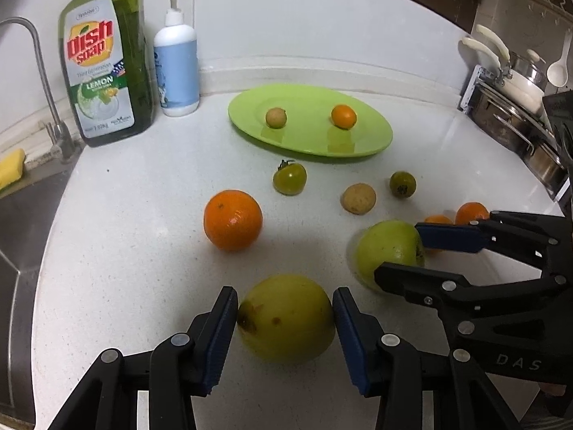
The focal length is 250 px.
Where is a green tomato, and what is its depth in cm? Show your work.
Position in the image: (290, 178)
Edges: (283, 194), (296, 162)
Span in pixels = √((296 - 283)² + (194 - 162)²) = 35 px
True span ≈ 2.9 cm
Distance from the camera = focal length × true span / span in pixels = 250 × 2.9 / 35 = 20.7 cm
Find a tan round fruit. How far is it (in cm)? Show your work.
Position in the image: (359, 198)
Edges: (347, 187), (370, 210)
Span in pixels = √((370 - 347)² + (210 - 187)²) = 33 px
True span ≈ 2.8 cm
Distance from the camera = focal length × true span / span in pixels = 250 × 2.8 / 33 = 21.2 cm
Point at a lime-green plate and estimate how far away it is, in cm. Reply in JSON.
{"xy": [312, 144], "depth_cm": 26.3}
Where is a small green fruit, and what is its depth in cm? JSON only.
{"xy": [402, 184], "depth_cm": 22.0}
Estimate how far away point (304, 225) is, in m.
0.200
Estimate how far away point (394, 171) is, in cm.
26.9
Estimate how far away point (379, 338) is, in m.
0.077
